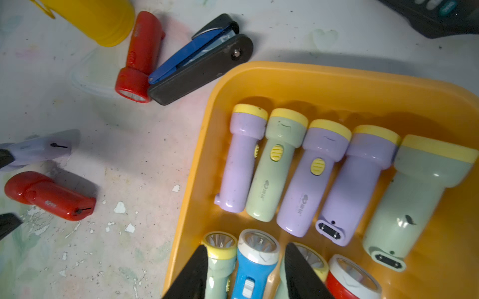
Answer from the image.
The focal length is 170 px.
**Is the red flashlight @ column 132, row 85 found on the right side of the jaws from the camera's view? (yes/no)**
no

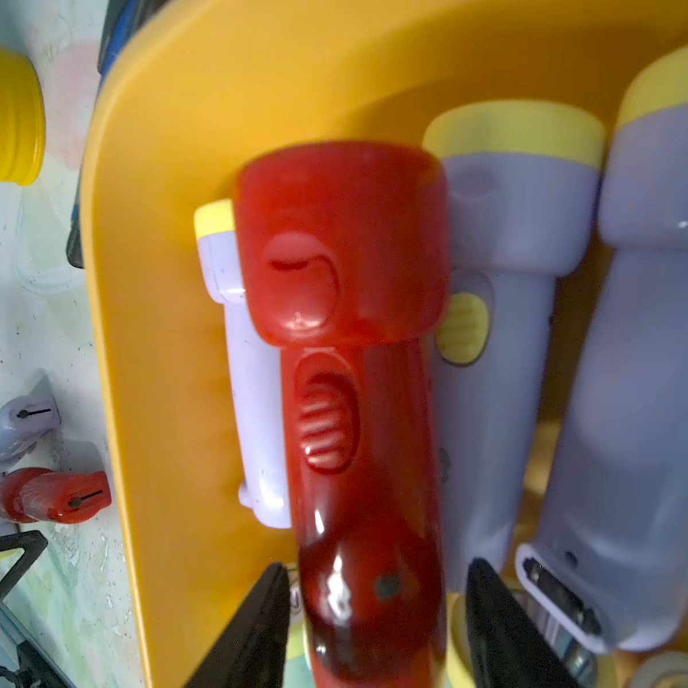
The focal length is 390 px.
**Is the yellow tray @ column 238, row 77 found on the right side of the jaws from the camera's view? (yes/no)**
no

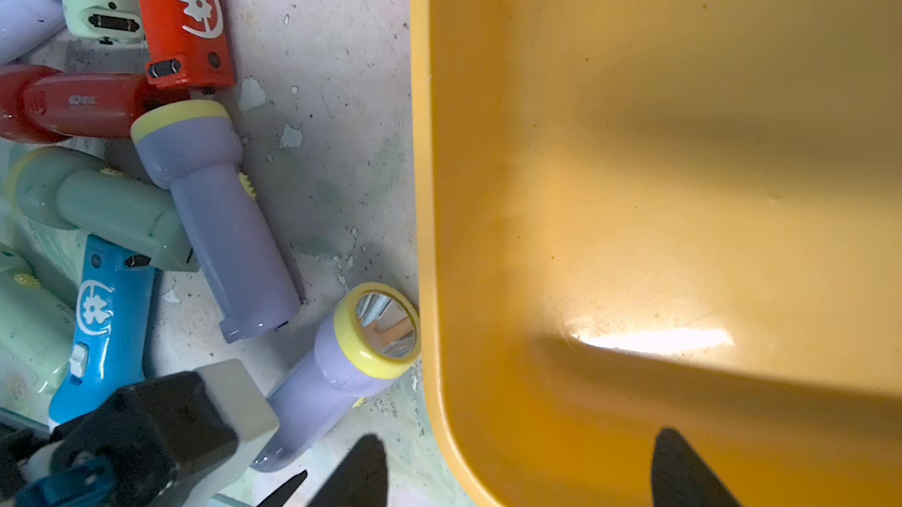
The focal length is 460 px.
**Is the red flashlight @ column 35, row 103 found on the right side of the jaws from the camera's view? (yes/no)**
no

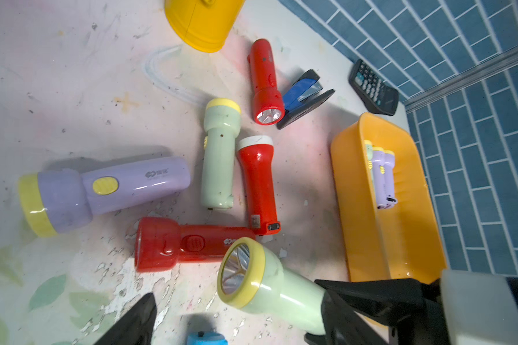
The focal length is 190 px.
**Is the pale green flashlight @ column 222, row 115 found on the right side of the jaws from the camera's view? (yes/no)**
no

